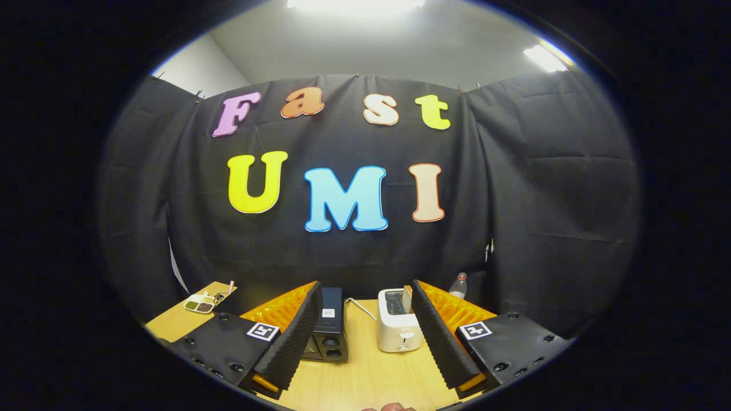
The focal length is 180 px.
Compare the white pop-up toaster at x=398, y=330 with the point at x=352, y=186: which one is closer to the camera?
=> The white pop-up toaster at x=398, y=330
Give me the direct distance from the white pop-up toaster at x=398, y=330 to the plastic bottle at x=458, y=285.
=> ~26.7 centimeters
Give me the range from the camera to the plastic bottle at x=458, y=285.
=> ~46.2 centimeters
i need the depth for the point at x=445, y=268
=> ~77.1 centimeters
